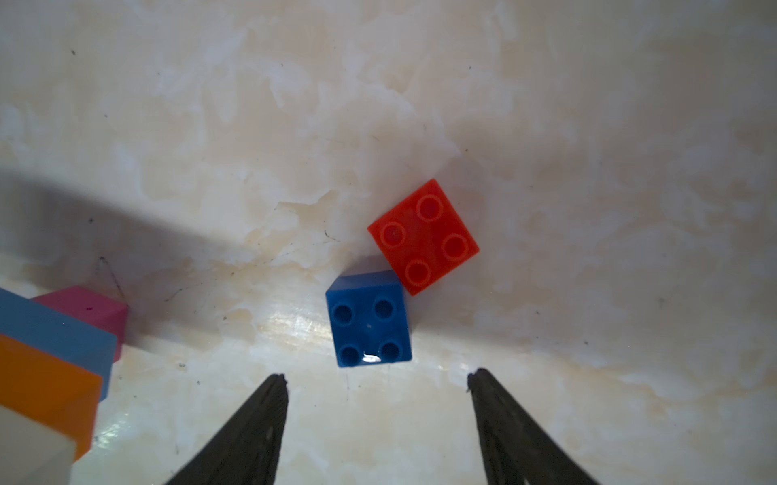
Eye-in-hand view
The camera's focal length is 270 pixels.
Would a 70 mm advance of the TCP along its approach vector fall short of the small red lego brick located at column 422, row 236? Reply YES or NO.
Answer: NO
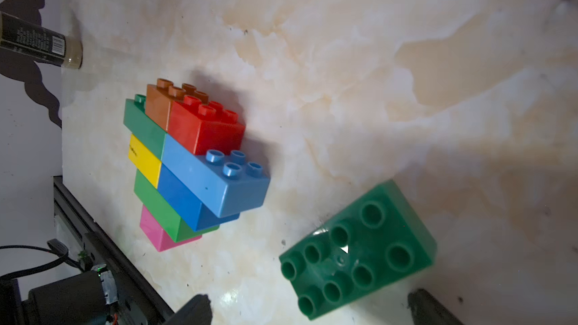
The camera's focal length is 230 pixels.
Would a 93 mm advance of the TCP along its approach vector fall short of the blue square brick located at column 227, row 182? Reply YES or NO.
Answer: NO
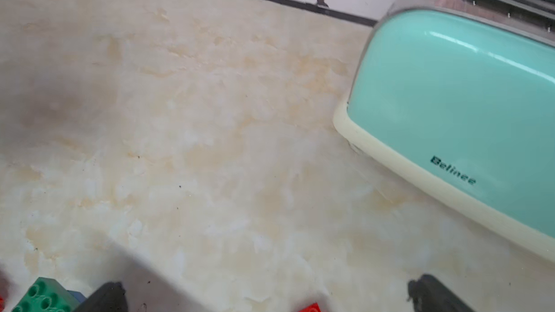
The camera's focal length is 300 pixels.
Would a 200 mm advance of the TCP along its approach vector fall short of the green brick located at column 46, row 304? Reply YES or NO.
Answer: NO
